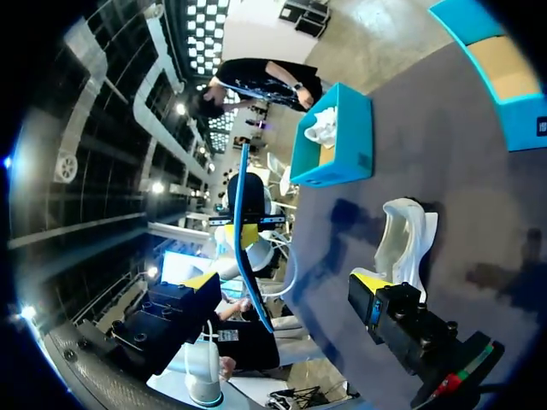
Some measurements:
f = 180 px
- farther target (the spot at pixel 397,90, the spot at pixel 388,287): The spot at pixel 397,90.
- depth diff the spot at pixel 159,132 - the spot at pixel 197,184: -2.52 m.
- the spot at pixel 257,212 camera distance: 0.32 m.
